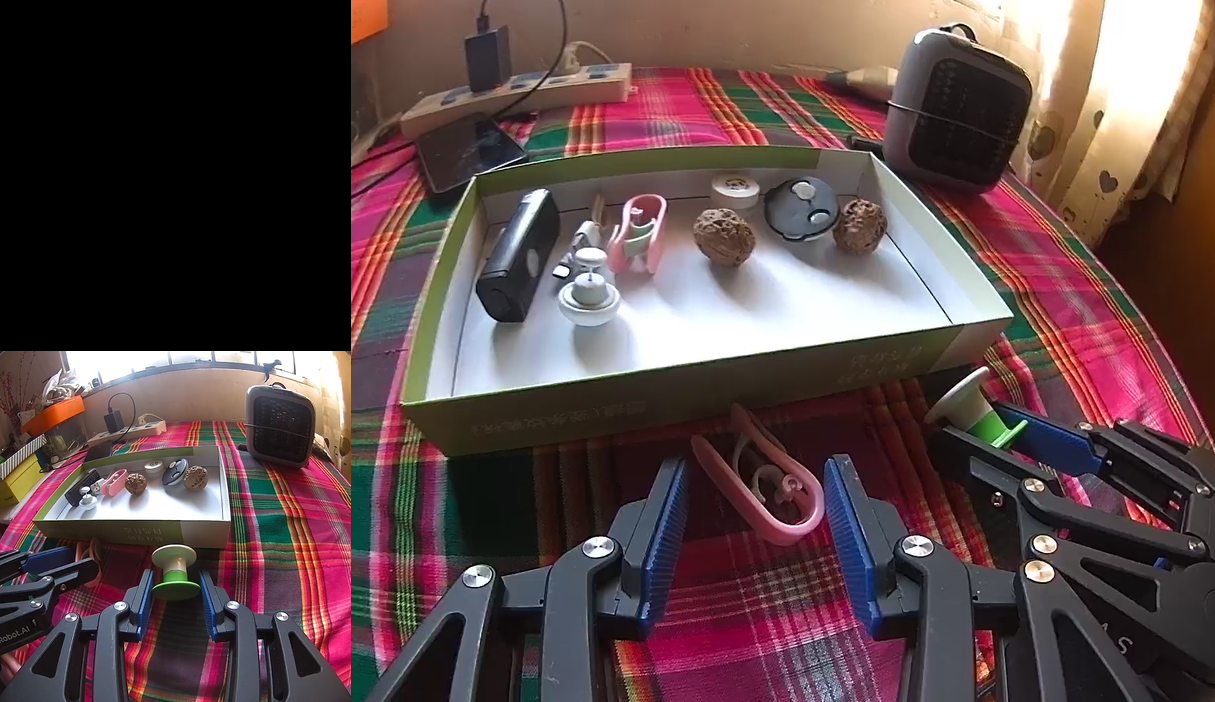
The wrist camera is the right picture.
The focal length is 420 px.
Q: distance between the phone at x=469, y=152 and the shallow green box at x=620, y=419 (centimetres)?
27
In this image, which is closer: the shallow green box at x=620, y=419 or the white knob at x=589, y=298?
shallow green box
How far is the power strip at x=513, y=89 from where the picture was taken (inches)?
11
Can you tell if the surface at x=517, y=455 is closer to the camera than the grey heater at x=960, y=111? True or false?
true
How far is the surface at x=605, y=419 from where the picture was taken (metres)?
0.12
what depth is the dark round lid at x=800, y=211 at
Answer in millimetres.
218
